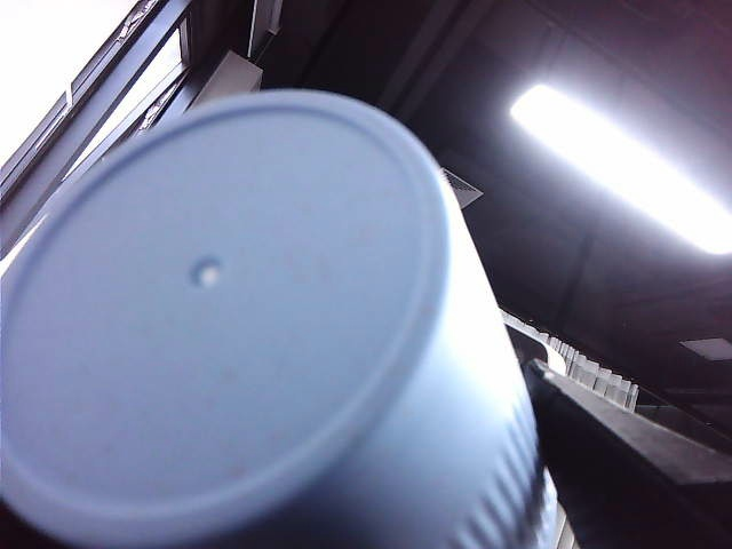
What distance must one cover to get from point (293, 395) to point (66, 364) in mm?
36

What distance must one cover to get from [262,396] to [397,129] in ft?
0.154

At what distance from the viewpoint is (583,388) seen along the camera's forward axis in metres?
0.114

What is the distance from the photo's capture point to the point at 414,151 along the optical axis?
8.3 cm

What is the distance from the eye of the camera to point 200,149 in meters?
0.093

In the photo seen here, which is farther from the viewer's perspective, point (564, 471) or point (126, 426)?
point (564, 471)

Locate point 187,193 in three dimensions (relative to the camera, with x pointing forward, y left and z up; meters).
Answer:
(0.088, 0.032, 0.014)

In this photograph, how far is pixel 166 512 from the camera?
63 mm

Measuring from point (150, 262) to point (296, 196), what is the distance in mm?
26

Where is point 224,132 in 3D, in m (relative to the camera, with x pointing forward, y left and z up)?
(0.093, 0.027, 0.026)

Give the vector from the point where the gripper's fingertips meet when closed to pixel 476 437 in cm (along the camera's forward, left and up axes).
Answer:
(-5.0, -1.6, 0.1)

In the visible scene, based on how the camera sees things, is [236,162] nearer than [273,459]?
No

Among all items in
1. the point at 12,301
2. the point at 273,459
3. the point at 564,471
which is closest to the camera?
the point at 273,459

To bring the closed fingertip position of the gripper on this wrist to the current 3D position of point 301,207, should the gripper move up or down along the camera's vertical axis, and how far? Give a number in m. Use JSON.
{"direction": "up", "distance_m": 0.038}

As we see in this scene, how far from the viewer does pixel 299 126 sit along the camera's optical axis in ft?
0.296

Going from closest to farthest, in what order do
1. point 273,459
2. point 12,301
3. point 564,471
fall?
point 273,459 → point 12,301 → point 564,471

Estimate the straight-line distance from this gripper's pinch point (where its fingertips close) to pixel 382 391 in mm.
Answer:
68

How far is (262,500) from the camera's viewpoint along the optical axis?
62 mm

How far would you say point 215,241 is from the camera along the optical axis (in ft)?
0.269

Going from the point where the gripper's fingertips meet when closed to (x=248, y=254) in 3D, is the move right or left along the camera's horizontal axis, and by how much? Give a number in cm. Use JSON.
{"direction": "left", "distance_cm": 1.9}

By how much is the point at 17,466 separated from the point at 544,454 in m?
0.103

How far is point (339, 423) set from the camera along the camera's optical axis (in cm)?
6.5

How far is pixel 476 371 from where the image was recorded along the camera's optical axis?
3.21 inches

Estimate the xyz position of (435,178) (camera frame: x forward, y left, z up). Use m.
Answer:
(0.081, -0.009, 0.015)

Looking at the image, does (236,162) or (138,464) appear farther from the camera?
(236,162)
